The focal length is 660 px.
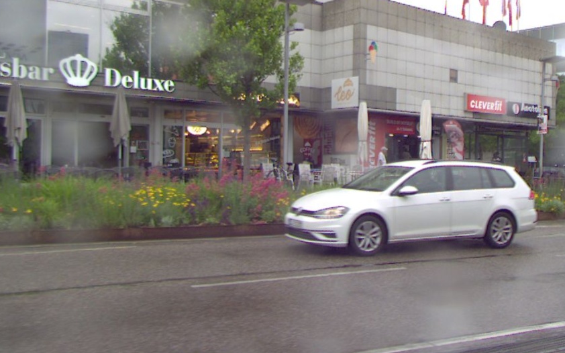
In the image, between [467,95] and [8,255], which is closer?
[8,255]

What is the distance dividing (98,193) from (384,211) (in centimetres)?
495

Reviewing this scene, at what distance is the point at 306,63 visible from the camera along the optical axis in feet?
93.7

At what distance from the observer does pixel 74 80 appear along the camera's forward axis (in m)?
22.5

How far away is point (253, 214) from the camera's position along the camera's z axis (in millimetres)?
12703

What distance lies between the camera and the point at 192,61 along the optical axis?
22.6 meters

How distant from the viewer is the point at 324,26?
28392mm

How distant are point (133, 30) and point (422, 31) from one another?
12553 mm

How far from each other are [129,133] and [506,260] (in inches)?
721

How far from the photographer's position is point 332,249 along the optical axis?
32.9 ft

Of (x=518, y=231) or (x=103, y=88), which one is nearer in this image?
(x=518, y=231)

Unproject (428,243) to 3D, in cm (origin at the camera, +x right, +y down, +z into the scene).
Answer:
(238, 106, 1063)

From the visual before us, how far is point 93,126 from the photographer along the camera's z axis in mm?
29304

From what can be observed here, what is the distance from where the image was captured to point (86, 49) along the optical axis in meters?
23.5

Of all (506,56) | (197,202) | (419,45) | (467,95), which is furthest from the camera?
(506,56)

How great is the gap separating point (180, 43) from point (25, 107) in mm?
5508

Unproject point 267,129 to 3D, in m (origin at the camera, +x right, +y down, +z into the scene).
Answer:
(-0.65, -2.06, 30.14)

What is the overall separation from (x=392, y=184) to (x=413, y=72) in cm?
1941

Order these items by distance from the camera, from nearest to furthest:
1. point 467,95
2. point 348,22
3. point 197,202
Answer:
point 197,202 < point 348,22 < point 467,95

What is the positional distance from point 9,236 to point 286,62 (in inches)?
550

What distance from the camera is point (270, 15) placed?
23.0 metres

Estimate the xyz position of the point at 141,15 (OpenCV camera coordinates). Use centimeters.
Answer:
(-562, -624, 2704)
